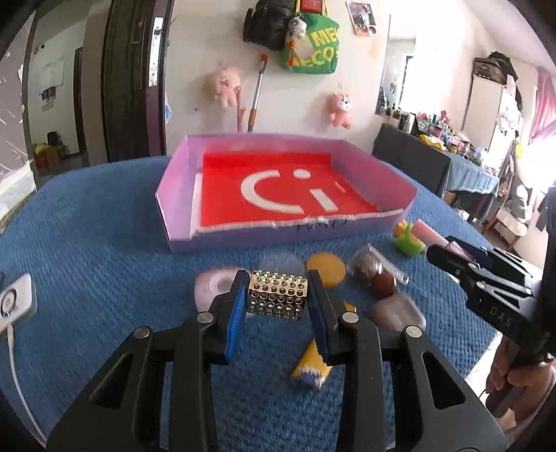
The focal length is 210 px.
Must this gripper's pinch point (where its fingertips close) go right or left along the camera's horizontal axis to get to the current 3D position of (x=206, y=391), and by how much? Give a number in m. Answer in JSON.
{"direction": "left", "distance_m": 0.019}

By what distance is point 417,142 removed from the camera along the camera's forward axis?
1060 millimetres

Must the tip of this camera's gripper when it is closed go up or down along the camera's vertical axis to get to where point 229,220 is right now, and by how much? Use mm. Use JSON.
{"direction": "up", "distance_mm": 37}

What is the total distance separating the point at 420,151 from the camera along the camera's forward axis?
3.432 ft

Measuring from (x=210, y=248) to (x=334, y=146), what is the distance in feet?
1.09

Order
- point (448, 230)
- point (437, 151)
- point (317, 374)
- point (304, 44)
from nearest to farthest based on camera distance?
1. point (317, 374)
2. point (448, 230)
3. point (304, 44)
4. point (437, 151)

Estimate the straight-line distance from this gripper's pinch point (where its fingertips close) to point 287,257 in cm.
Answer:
4.8

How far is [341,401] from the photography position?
0.343 ft

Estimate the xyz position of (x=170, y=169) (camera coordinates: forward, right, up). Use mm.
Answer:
(216, -119, 59)

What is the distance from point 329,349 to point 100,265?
0.757 ft

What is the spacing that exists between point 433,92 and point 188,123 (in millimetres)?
2012

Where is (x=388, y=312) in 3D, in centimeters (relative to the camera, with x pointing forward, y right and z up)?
(15.0, 9.3, -7.6)

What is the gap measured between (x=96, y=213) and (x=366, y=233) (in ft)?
1.26

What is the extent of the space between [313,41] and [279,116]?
0.52m

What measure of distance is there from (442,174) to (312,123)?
2.863ft

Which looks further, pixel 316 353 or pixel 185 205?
pixel 185 205

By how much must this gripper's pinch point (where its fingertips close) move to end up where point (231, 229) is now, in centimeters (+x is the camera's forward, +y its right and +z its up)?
(5.6, -3.9, 2.8)

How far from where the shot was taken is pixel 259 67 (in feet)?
3.28

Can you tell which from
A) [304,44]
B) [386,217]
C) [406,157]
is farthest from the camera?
[406,157]

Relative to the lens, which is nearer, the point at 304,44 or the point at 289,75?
the point at 304,44

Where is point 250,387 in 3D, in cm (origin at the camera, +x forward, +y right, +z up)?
(11.1, -1.7, -11.1)

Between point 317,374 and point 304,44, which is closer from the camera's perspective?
point 317,374

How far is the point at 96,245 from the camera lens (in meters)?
0.19

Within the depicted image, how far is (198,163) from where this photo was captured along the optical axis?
36.0 centimetres

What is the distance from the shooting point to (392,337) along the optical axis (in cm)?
6.4

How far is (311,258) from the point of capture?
0.20 m

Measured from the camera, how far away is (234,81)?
38.04 inches
